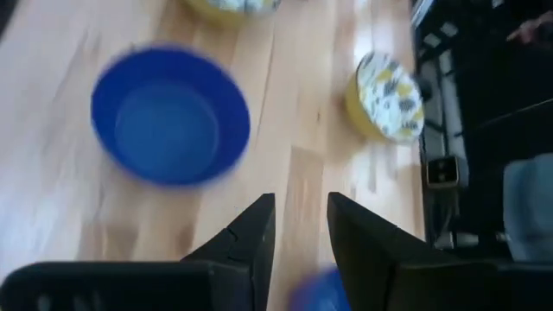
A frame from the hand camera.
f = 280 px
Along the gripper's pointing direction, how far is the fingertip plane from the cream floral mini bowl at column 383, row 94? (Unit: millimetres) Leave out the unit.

314

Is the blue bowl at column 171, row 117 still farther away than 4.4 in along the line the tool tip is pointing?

Yes

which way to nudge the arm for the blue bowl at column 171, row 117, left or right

left

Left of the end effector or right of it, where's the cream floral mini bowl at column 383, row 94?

right

